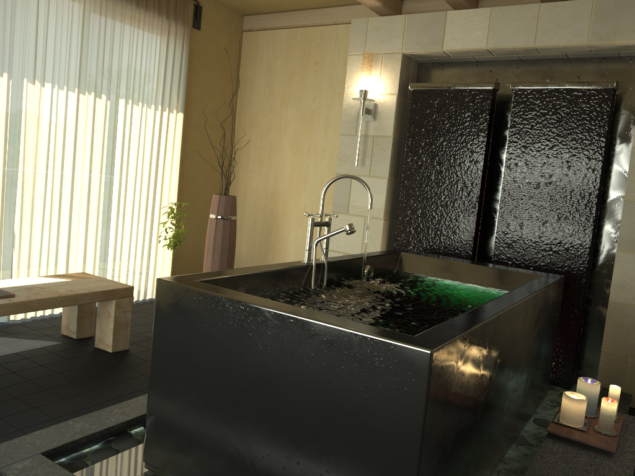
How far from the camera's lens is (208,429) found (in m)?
1.88

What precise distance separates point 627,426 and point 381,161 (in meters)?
2.37

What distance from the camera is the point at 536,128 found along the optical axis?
356cm

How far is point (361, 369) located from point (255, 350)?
39 centimetres

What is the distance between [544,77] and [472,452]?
280 centimetres

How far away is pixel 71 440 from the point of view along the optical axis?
211 centimetres

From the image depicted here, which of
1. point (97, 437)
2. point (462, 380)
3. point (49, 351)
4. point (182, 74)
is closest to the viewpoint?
point (462, 380)

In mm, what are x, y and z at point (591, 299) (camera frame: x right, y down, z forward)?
(1825, 463, 3666)

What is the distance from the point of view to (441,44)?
12.7 ft

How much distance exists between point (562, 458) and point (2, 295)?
271 centimetres

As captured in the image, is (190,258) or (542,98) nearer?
(542,98)

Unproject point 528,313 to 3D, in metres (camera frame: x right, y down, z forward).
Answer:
(0.94, 0.38, 2.45)

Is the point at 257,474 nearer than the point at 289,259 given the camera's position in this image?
Yes

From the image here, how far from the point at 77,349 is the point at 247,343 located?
2.02m

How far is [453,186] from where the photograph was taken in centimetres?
387

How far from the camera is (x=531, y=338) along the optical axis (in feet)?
8.53

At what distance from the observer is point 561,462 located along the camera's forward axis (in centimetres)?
207

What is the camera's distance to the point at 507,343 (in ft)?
7.14

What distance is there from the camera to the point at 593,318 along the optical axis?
3.66 m

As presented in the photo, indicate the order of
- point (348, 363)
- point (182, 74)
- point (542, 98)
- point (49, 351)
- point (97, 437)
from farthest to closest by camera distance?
point (182, 74) > point (542, 98) > point (49, 351) > point (97, 437) > point (348, 363)

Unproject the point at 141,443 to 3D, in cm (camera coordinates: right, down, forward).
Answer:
(-73, 88, 227)

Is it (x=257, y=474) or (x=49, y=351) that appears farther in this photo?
(x=49, y=351)

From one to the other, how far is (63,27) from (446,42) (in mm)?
2637
